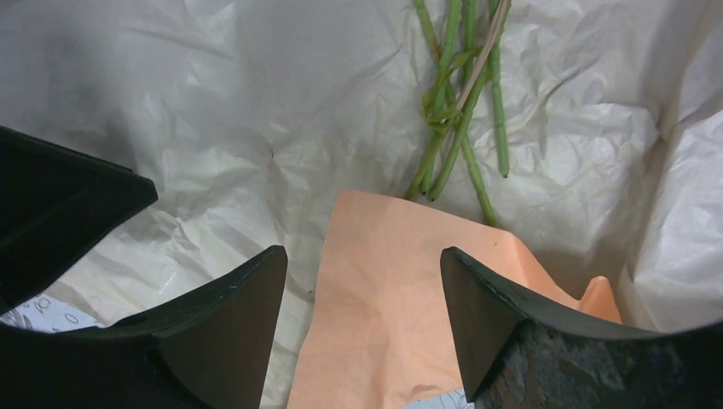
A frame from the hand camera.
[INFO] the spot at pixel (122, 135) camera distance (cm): 18.5
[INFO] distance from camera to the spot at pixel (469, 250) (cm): 20.7
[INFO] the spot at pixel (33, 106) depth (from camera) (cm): 18.0
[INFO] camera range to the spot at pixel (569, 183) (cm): 19.9
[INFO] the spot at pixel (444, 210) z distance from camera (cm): 21.1
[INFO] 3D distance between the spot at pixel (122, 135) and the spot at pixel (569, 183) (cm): 23.6
